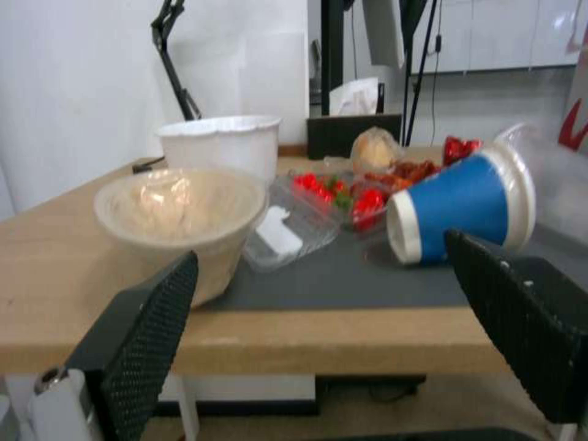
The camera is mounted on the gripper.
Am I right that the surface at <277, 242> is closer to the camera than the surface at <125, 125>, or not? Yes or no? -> Yes
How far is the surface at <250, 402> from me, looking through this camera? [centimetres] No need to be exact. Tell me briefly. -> About 105 centimetres from the camera.
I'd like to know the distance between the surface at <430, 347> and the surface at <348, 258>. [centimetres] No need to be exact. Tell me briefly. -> Somewhere around 12 centimetres.
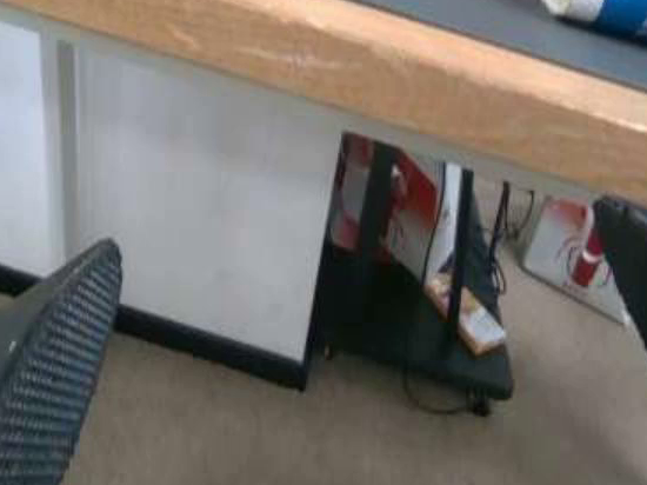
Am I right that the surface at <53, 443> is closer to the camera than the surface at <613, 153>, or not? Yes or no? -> Yes
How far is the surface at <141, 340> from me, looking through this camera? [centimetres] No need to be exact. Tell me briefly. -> About 109 centimetres from the camera.
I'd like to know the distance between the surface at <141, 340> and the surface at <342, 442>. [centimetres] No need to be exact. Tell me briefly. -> Somewhere around 41 centimetres.
